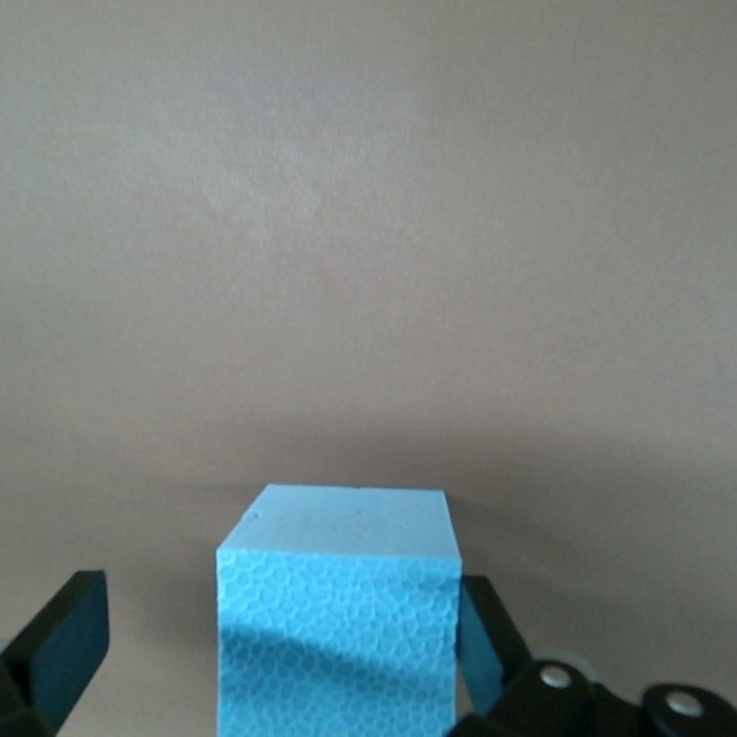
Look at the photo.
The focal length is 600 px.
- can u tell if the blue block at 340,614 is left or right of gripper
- Pretty sure it's right.
